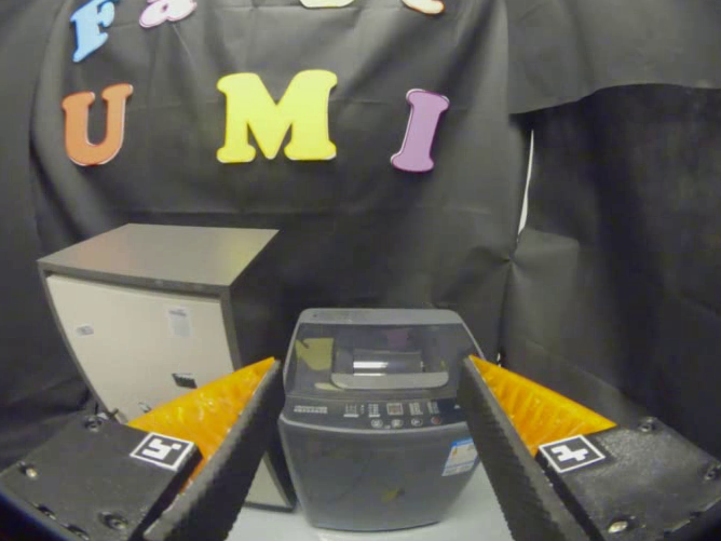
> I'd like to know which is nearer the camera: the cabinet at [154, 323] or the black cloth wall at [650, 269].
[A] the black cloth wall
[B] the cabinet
[B] the cabinet
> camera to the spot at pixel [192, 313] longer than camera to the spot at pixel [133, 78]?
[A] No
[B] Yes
[A] No
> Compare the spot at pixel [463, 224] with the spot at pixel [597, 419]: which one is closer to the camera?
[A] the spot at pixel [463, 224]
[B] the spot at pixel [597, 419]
[B] the spot at pixel [597, 419]
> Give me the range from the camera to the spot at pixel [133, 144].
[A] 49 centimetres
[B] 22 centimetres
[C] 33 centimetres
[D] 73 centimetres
[D] 73 centimetres
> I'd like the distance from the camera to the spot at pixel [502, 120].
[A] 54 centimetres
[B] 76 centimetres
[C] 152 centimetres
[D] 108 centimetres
[B] 76 centimetres
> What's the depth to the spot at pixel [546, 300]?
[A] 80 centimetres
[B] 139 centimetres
[A] 80 centimetres
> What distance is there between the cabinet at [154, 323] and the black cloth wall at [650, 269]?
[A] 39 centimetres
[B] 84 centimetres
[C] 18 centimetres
[B] 84 centimetres
